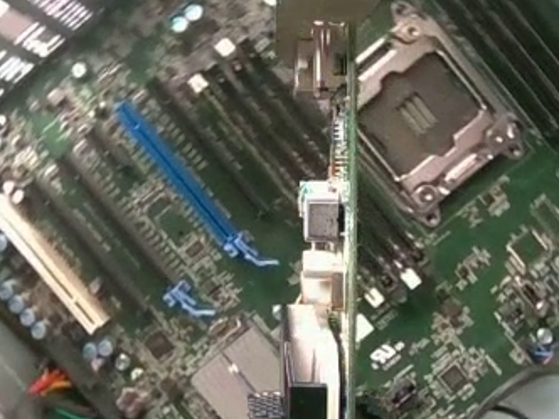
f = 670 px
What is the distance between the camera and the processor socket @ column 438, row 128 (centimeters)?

34.3 centimeters.

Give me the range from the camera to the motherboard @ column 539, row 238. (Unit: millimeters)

347 millimeters.

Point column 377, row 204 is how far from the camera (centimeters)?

34.3 centimeters.

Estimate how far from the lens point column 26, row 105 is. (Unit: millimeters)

350 millimeters.

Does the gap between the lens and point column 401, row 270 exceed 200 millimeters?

Yep.

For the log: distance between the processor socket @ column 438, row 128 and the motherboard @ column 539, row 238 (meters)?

0.079 meters.

